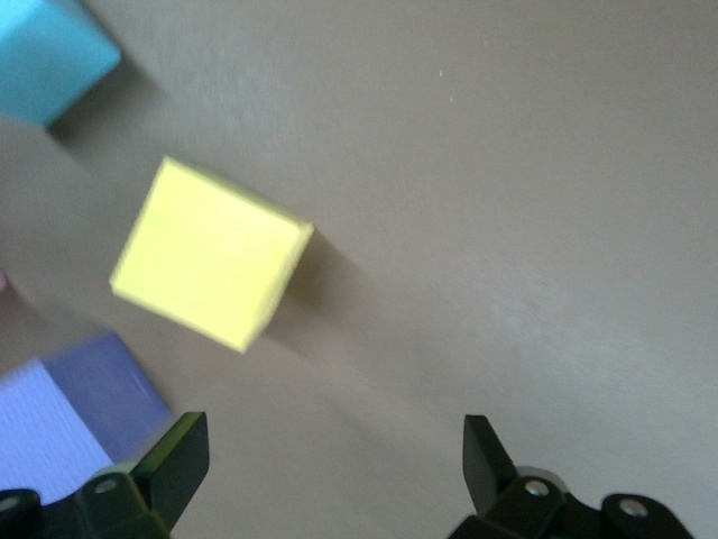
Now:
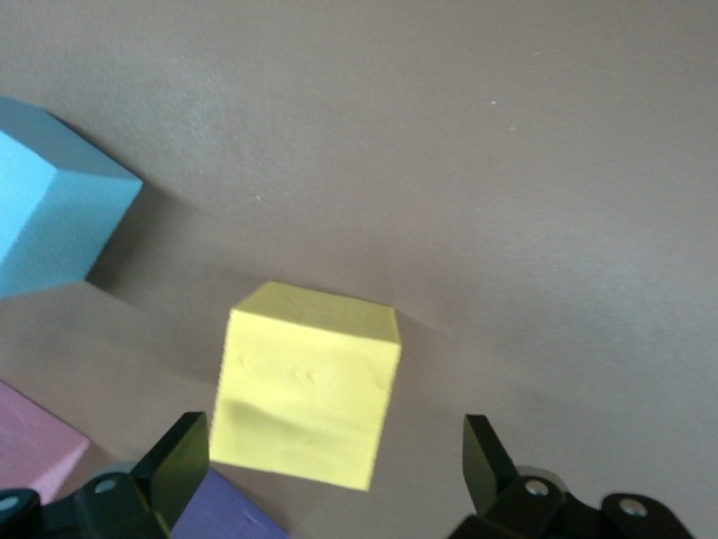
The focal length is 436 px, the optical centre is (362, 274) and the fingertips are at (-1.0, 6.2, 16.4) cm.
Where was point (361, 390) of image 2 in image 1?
[261, 257]
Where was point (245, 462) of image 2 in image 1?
[140, 294]
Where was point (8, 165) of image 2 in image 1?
out of view
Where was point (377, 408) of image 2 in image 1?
[270, 275]
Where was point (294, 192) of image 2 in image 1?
[254, 102]
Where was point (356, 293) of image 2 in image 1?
[284, 204]
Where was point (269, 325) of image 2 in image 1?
[195, 180]
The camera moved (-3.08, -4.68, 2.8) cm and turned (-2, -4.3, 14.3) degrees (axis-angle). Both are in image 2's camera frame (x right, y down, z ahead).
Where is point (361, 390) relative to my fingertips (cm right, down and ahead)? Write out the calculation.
Match in image 1: (261, 257)
Lens distortion: small
With the camera's turn undone = (261, 257) rotated by (2, 4.3, -14.3) degrees = (292, 263)
Parallax in y = 263 - 390 = -127 px
Pixels from centre = 263 - 274 = -11 px
Depth = (focal length * move down - pixels from centre * move ahead) / parallax = (436 * (-4.68) - (-11) * 2.8) / (-127) = (-2040.48 - (-30.8)) / (-127) = -2009.68 / (-127) = 15.8 cm
Right of the camera = (x - centre x) * depth / focal length = (361 - 362) * 15.8 / 436 = 0.0 cm
Down from the camera = (y - centre y) * depth / focal length = (390 - 274) * 15.8 / 436 = 4.2 cm
Offset = (right, down, depth) - fingertips = (0.0, 4.2, 15.8) - (-1.0, 6.2, 16.4) = (1.0, -2.0, -0.6) cm
Between the fingers? no
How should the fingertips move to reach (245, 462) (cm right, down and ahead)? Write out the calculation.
Match in image 1: (140, 294)
Lens distortion: small
With the camera's turn undone = (140, 294) rotated by (2, 4.3, -14.3) degrees = (189, 327)
Parallax in y = 327 - 462 = -135 px
Pixels from centre = 327 - 274 = 53 px
Depth = (focal length * move down - pixels from centre * move ahead) / parallax = (436 * (-4.68) - 53 * 2.8) / (-135) = (-2040.48 - 148.4) / (-135) = -2188.88 / (-135) = 16.2 cm
Right of the camera = (x - centre x) * depth / focal length = (245 - 362) * 16.2 / 436 = -4.3 cm
Down from the camera = (y - centre y) * depth / focal length = (462 - 274) * 16.2 / 436 = 7.0 cm
Offset = (right, down, depth) - fingertips = (-4.3, 7.0, 16.2) - (-1.0, 6.2, 16.4) = (-3.3, 0.8, -0.2) cm
Between the fingers? maybe
